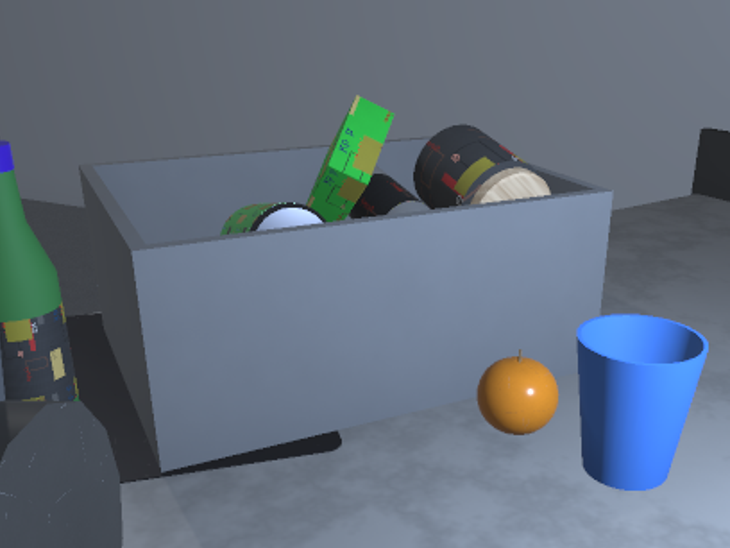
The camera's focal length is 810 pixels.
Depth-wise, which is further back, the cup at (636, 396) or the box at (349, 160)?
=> The box.
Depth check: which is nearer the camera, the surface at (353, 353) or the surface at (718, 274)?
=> The surface at (353, 353).
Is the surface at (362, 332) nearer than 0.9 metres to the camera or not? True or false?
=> True.
